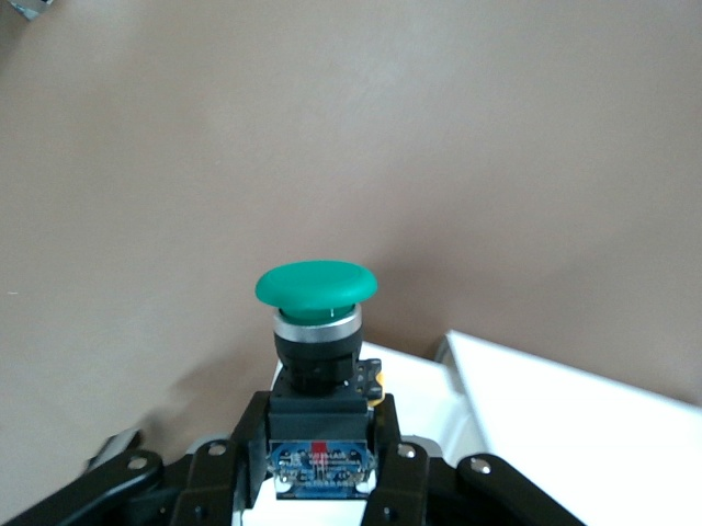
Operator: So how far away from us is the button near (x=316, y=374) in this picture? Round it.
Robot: 14 cm
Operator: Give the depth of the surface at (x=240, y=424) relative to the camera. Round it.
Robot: 13 cm
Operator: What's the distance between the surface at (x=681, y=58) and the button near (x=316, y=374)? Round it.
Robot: 50 cm
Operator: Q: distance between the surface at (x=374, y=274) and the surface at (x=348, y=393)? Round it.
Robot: 37 cm
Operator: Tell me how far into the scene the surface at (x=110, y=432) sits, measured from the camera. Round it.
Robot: 58 cm
